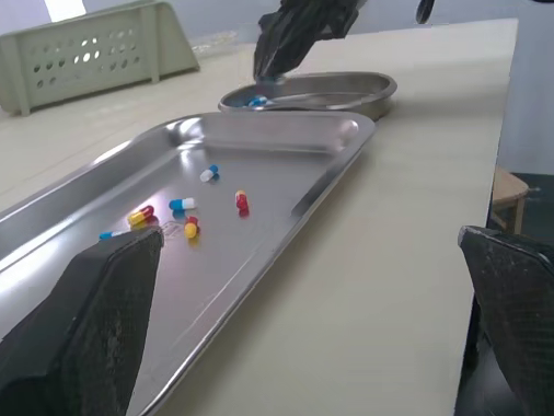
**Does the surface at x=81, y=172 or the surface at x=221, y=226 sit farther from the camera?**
the surface at x=81, y=172

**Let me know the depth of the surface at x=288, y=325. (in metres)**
approximately 0.189 m

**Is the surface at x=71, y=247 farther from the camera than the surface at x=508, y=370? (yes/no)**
yes

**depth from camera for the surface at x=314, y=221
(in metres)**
approximately 0.257 m

